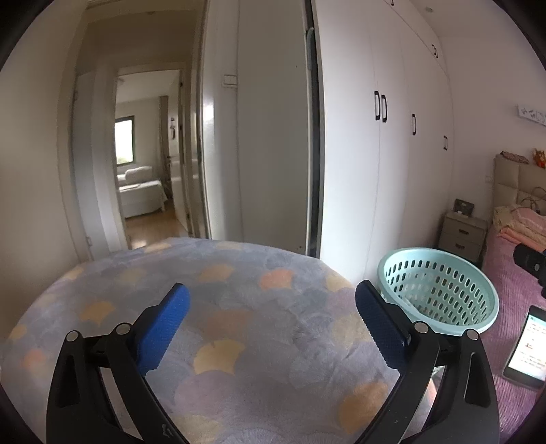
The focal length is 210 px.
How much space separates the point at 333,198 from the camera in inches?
24.92

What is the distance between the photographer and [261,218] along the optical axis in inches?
37.51

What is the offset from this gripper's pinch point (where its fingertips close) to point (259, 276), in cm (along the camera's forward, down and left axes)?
(17.5, 4.1, 2.0)

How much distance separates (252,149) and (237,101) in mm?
305

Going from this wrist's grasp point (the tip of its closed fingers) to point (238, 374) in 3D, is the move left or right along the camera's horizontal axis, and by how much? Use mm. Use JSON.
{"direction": "left", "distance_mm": 32}

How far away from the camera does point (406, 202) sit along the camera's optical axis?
1.001 m

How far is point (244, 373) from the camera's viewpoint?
0.158 metres

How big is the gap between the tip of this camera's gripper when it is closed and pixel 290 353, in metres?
0.106

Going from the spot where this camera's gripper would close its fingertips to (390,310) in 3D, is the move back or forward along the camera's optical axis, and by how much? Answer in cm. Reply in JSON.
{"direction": "back", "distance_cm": 5.8}

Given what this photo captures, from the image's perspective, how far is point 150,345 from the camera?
0.062 metres

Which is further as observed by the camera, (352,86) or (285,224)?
(285,224)

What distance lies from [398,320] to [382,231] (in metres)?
0.969

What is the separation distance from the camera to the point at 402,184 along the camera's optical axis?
92.3 cm

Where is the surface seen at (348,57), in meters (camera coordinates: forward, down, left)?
(0.505, -0.564, -0.253)

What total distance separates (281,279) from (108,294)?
270 mm

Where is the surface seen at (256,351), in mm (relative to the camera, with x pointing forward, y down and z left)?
(183, 126, 16)

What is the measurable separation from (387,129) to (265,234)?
0.722 metres

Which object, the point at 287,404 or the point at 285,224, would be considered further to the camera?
the point at 285,224

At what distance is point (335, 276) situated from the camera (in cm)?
29.8

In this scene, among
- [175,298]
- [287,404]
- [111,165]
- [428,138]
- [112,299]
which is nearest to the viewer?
[175,298]

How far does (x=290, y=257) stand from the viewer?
0.351m

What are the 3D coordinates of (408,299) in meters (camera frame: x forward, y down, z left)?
(0.414, 0.181, -0.333)

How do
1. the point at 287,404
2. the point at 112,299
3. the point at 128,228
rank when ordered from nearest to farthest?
the point at 287,404, the point at 112,299, the point at 128,228

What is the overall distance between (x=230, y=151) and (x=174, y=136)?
1.734 meters

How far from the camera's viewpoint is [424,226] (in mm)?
1312

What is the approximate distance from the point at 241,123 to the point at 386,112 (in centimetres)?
67.5

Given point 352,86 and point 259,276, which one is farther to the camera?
point 352,86
